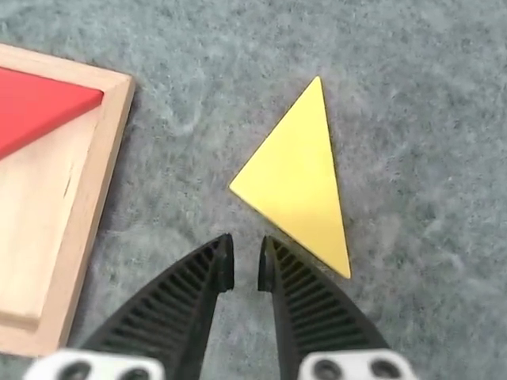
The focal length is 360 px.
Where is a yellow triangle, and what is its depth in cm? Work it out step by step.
Position in the image: (287, 180)
Edge pixels: (234, 192), (335, 176)
Span in the image = sqrt((335 - 234)^2 + (192 - 176)^2) = 102 px
Physical span: about 4.8 cm
Depth = focal length * physical span / span in the image = 360 * 4.8 / 102 = 16.9 cm
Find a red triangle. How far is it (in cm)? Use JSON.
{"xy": [37, 104], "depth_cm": 15.6}
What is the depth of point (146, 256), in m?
0.160
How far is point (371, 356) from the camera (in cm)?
7.7
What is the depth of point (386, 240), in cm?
17.3
